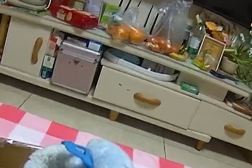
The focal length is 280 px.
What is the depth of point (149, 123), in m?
1.596
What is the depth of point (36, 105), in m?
1.396
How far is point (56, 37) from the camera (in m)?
1.331
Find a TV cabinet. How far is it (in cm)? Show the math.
Location: (146, 98)
Opposite edges: (125, 114), (147, 49)
Span in the image = √((147 - 125)² + (114 - 49)²) = 69 px
Actual span ≈ 34.7 cm
Depth = focal length · actual span / span in the image = 280 · 34.7 / 69 = 140.8 cm
